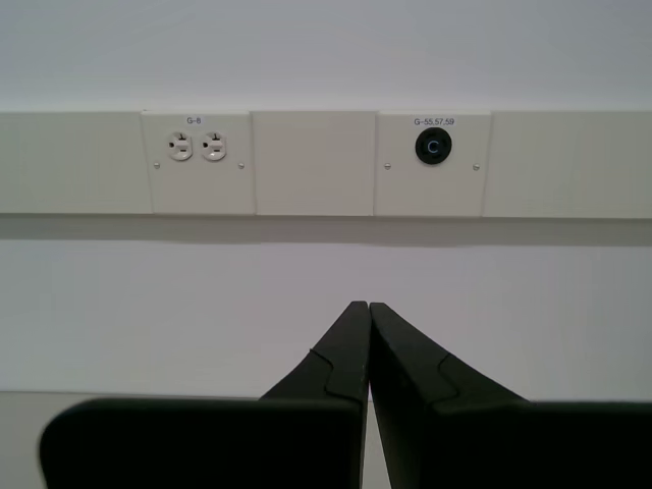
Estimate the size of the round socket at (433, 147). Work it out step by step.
True size: about 3.7 cm
Opposite edges: (433, 128), (433, 164)
Size in the image = 164 - 128 = 36 px
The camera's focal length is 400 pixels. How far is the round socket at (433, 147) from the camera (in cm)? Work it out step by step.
Depth = focal length * true size / size in the image = 400 * 3.7 / 36 = 41.1 cm
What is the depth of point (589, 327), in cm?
52.2
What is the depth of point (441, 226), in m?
0.49
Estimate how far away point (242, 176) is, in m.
0.43
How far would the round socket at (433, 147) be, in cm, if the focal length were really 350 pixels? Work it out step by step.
Depth = focal length * true size / size in the image = 350 * 3.7 / 36 = 36.0 cm
